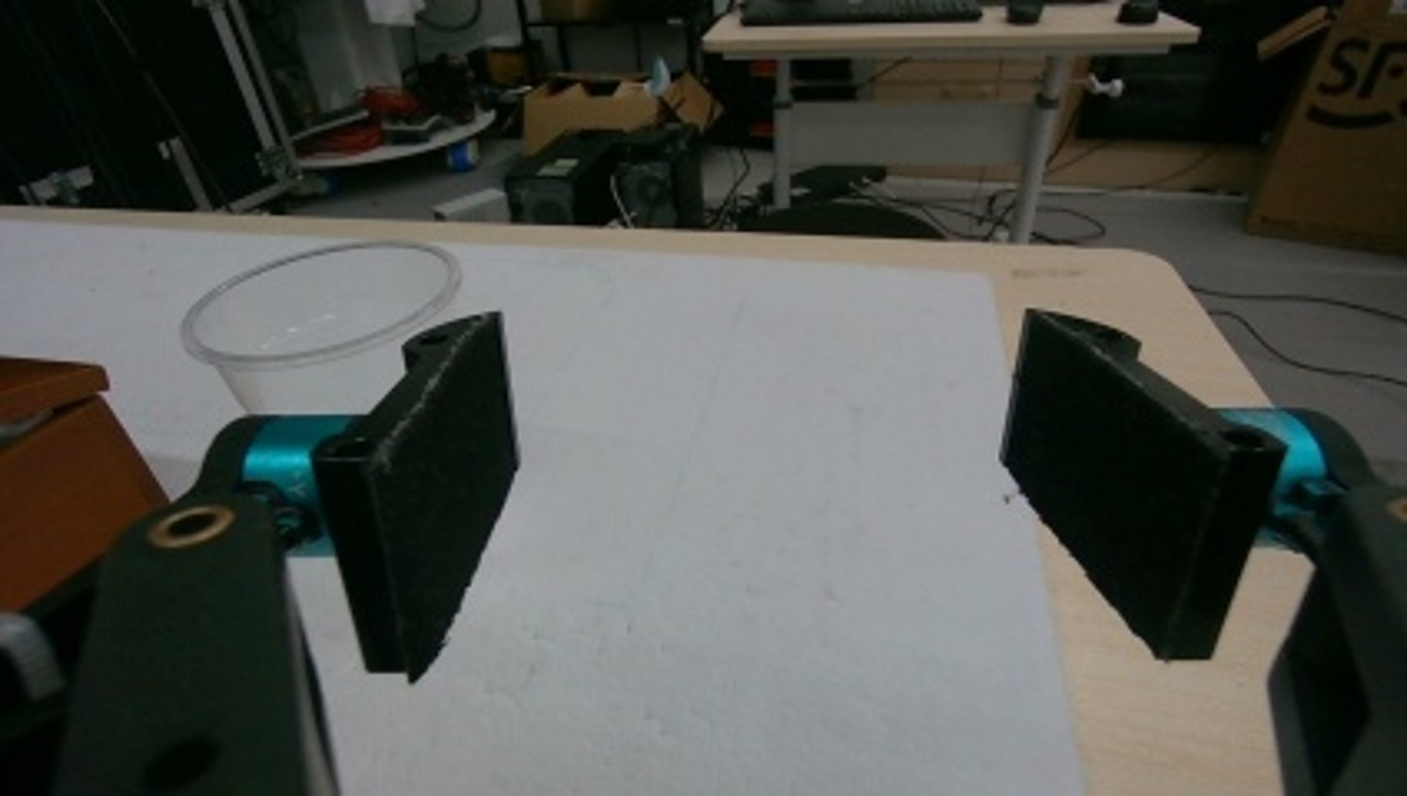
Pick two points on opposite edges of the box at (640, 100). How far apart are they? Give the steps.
Actual size ≈ 66.0 cm
Endpoints: (527, 118), (704, 91)
Size in the image = √((704 − 527)² + (118 − 91)²) = 179 px
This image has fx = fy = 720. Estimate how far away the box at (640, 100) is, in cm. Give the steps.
Depth = focal length × actual size / size in the image = 720 × 66.0 / 179 = 265.5 cm
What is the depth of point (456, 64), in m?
2.982
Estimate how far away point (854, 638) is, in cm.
20.7
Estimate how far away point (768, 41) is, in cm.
127.3
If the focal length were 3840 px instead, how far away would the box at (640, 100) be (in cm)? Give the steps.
Depth = focal length × actual size / size in the image = 3840 × 66.0 / 179 = 1415.9 cm
